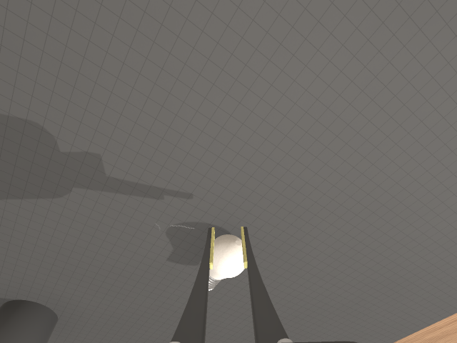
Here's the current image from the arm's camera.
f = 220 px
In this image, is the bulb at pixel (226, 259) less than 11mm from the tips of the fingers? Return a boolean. false
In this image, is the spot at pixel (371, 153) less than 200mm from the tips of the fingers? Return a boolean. true
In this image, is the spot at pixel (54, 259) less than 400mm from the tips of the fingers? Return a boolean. true
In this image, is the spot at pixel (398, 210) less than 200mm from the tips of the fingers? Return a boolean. true
